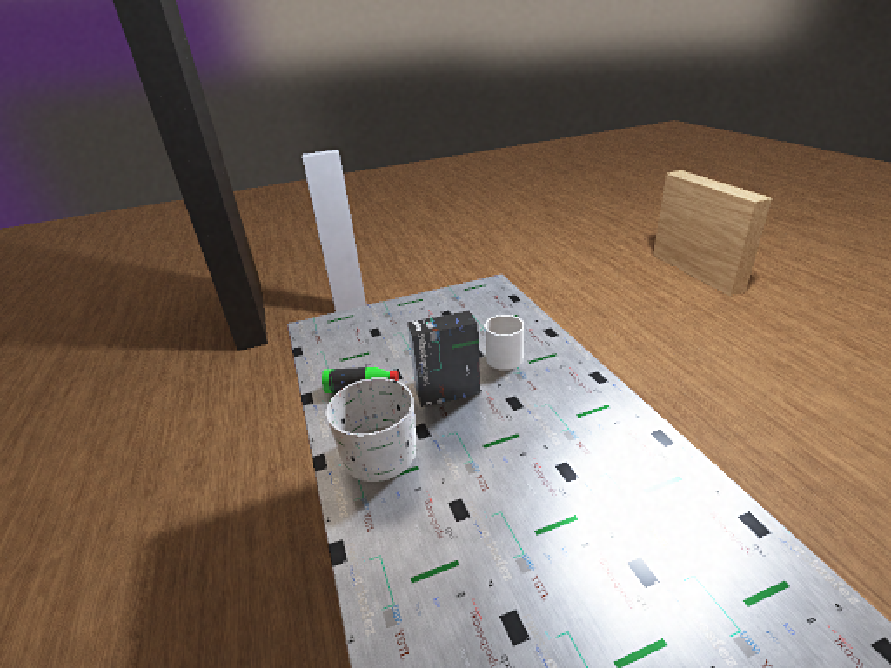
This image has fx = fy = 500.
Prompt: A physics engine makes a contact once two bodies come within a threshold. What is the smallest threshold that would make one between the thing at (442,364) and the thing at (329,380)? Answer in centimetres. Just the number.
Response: 4.1

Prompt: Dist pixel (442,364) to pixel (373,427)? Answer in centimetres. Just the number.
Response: 18.6

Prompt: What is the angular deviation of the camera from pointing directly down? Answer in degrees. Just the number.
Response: 58

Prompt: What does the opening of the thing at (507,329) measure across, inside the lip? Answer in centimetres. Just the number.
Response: 8.2

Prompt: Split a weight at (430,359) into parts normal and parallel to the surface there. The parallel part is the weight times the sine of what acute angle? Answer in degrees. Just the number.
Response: 90

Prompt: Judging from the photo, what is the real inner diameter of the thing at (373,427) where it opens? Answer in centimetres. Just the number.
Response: 14.6

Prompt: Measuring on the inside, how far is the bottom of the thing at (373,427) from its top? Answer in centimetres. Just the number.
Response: 11.6

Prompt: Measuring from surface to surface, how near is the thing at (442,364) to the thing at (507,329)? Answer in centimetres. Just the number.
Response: 6.1

